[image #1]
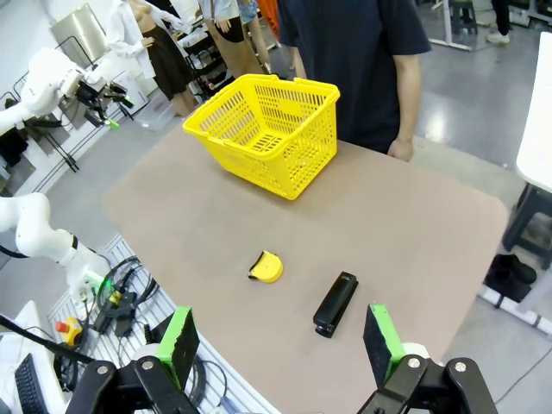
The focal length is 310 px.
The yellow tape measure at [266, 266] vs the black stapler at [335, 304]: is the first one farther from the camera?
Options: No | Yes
Yes
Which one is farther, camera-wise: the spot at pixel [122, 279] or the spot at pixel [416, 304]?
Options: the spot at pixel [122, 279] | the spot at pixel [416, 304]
the spot at pixel [122, 279]
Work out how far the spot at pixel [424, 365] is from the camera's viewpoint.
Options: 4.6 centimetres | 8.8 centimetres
8.8 centimetres
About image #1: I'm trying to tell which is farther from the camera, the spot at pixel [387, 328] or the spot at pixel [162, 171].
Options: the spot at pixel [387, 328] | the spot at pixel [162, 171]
the spot at pixel [162, 171]
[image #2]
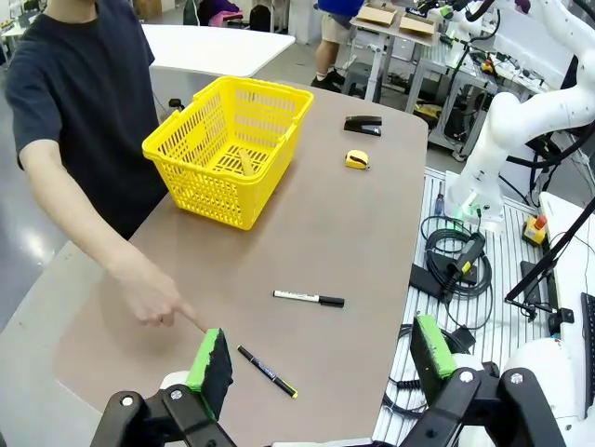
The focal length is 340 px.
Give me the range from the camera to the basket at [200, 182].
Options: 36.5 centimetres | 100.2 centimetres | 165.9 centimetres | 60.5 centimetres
60.5 centimetres
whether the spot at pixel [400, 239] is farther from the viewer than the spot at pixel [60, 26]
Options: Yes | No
Yes
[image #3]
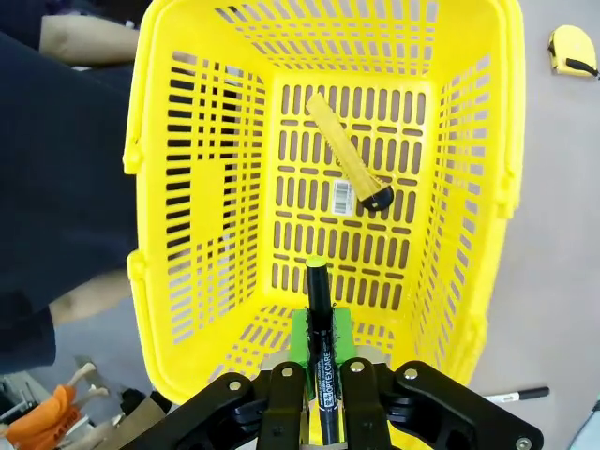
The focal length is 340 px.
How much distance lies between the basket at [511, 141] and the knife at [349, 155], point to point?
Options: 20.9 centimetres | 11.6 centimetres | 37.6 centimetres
20.9 centimetres
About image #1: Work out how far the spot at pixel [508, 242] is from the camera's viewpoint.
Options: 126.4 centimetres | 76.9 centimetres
126.4 centimetres
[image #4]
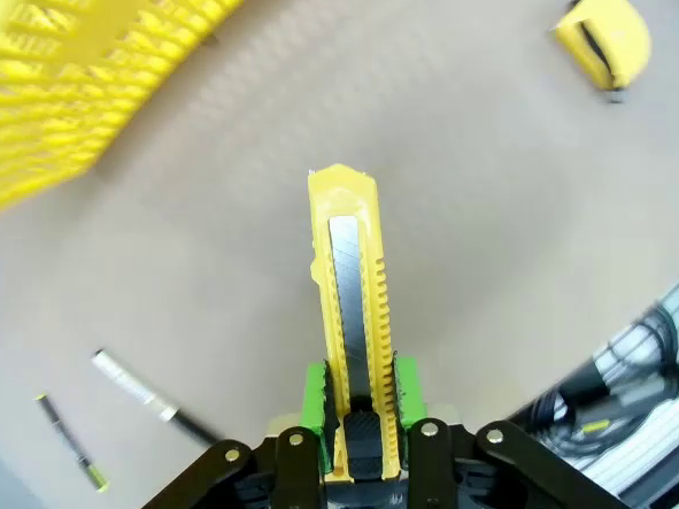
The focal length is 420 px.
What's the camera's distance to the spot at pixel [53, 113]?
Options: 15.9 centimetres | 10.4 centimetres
15.9 centimetres
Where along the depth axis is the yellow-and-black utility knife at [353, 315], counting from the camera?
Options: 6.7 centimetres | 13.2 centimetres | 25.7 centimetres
13.2 centimetres
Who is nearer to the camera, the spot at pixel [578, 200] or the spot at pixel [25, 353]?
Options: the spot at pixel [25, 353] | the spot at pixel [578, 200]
the spot at pixel [578, 200]
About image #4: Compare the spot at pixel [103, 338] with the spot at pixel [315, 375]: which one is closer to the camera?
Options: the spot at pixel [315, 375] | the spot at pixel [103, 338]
the spot at pixel [315, 375]
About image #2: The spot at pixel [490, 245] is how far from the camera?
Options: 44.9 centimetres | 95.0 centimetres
95.0 centimetres
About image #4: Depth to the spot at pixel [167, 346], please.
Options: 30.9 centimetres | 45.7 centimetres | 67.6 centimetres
30.9 centimetres
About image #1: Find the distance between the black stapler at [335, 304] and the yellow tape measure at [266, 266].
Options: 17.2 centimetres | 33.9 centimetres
17.2 centimetres
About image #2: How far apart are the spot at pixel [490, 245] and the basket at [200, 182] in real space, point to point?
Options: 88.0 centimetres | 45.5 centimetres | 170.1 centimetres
88.0 centimetres
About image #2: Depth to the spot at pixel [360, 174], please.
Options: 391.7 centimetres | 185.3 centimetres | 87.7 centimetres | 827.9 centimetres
87.7 centimetres
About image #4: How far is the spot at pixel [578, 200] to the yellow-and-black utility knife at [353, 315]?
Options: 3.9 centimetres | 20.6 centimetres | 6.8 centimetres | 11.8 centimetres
20.6 centimetres
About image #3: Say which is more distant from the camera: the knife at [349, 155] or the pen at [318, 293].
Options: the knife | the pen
the knife
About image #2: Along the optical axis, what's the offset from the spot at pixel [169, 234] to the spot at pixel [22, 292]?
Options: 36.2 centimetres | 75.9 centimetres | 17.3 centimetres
75.9 centimetres
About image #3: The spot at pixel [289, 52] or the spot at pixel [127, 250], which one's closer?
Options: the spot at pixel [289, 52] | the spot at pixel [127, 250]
the spot at pixel [289, 52]
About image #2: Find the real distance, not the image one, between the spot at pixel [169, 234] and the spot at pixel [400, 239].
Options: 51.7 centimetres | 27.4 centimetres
51.7 centimetres
